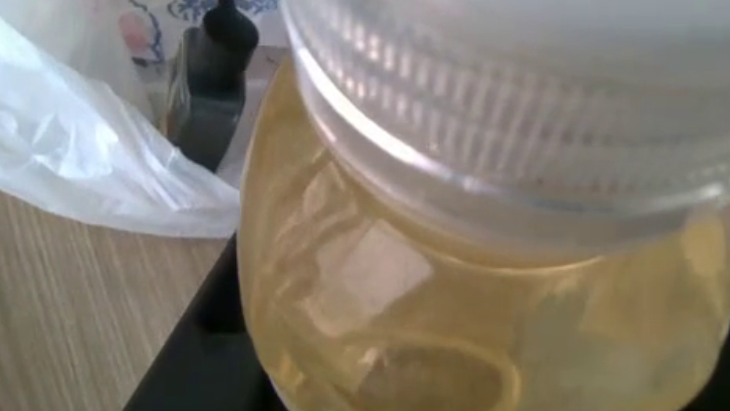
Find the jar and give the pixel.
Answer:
(484, 297)

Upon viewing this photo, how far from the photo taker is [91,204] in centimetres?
29.1

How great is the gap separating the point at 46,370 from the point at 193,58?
186mm

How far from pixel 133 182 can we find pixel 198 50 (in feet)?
0.26

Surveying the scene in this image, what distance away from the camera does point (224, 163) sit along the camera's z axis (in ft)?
1.06

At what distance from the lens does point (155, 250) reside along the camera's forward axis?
33.8 cm

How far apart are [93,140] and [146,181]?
32 millimetres

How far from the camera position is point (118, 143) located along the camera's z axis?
260mm

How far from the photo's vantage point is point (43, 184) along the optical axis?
11.02 inches

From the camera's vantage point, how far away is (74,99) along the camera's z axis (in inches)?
10.04

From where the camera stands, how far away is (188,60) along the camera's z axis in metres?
0.29

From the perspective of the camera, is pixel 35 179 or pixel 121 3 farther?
pixel 121 3

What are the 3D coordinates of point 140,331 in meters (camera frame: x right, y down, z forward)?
(-0.133, 0.075, 0.311)

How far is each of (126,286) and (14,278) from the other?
0.06 meters

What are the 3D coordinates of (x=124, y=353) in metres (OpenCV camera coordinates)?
(-0.138, 0.085, 0.302)

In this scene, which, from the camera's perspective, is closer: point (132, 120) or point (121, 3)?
point (132, 120)

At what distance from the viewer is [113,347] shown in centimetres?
30.1

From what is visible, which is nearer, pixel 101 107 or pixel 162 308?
pixel 101 107
